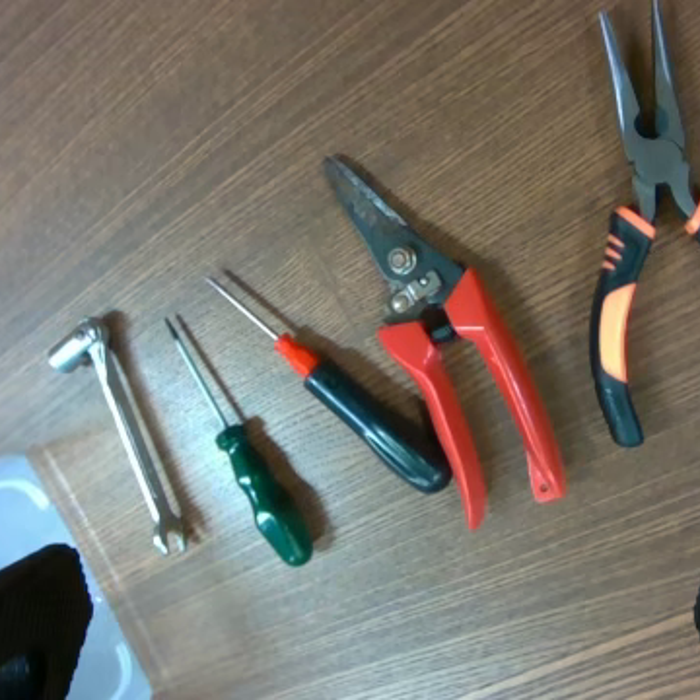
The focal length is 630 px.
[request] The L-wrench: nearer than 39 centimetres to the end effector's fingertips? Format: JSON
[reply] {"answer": true}
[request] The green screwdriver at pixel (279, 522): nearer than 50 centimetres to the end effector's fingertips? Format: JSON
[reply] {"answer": true}
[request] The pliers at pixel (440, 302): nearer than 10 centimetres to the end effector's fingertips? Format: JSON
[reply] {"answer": false}
